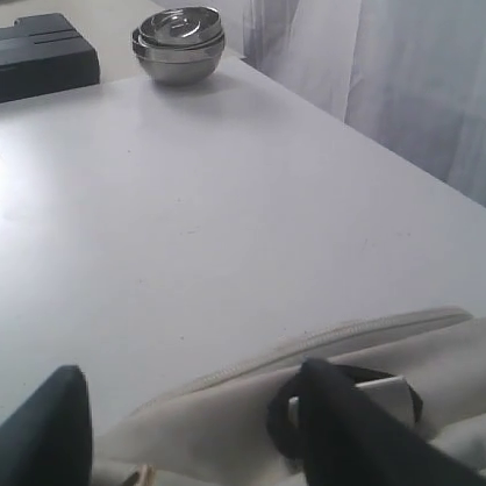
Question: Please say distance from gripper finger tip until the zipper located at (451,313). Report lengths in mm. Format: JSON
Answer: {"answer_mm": 159}

